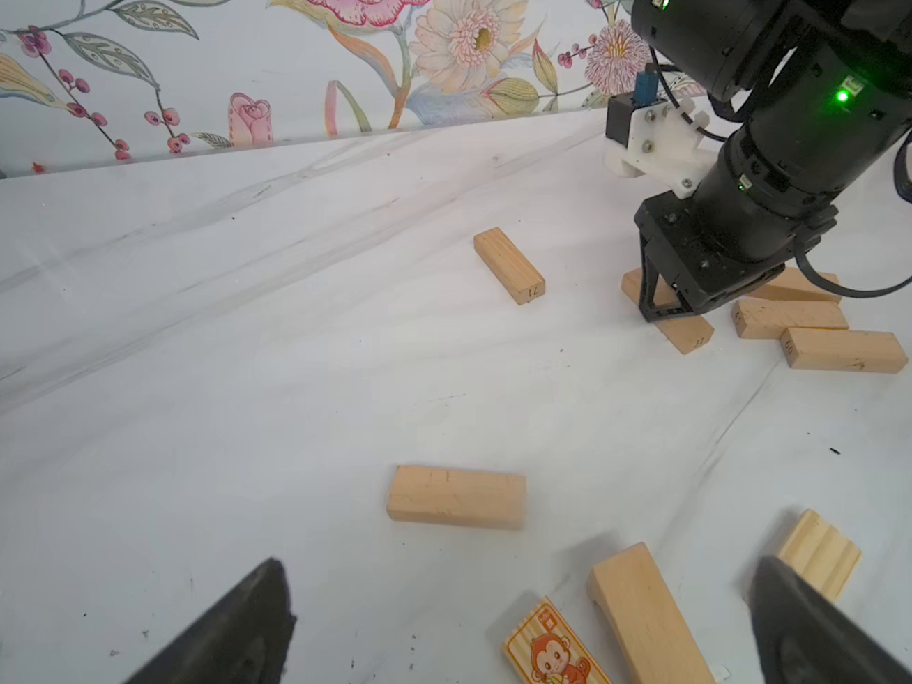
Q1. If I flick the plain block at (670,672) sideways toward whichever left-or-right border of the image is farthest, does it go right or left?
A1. left

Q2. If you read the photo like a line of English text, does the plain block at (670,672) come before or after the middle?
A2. after

